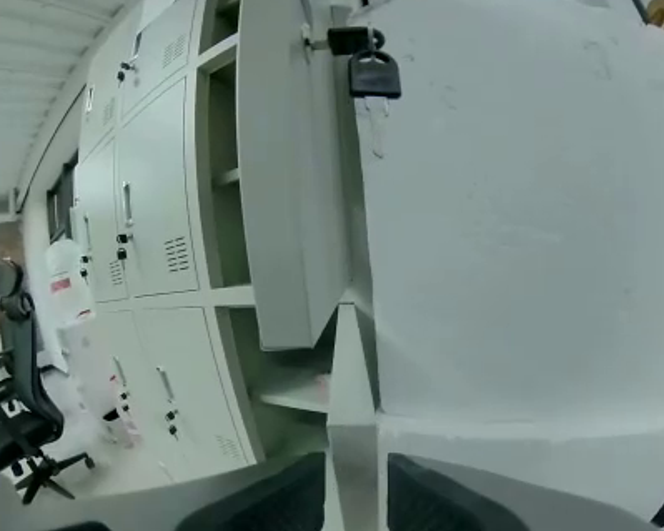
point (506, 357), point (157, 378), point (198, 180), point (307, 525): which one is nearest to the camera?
point (307, 525)

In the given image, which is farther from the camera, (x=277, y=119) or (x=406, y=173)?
(x=406, y=173)

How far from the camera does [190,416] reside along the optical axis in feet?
1.696

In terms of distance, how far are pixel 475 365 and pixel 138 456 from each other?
6.449ft

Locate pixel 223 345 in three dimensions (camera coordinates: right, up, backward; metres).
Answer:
(-0.206, -0.142, -0.438)

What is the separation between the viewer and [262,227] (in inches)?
4.01

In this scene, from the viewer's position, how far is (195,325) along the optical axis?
1.501ft

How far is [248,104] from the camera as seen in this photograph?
0.094 m

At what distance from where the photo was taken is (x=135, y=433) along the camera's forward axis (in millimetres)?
1152

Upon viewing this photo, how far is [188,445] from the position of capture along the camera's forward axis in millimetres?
549

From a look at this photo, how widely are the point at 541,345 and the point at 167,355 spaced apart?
0.696 m

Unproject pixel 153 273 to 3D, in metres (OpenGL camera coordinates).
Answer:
(-0.385, -0.001, -0.495)

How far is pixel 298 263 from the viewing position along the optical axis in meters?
0.090

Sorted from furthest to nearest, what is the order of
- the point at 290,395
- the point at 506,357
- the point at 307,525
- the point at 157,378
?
the point at 157,378 → the point at 290,395 → the point at 506,357 → the point at 307,525

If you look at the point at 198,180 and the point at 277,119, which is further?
the point at 198,180

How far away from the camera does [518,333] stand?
20.9 cm

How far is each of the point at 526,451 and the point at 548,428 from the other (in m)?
0.038

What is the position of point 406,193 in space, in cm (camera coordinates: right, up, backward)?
(7.2, 7.3, -24.7)

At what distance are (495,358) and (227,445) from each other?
0.599 metres

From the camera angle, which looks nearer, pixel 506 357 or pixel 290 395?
pixel 506 357

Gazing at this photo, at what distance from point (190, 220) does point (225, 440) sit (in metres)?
0.487

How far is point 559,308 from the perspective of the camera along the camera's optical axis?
192 millimetres

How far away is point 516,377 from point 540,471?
138 mm
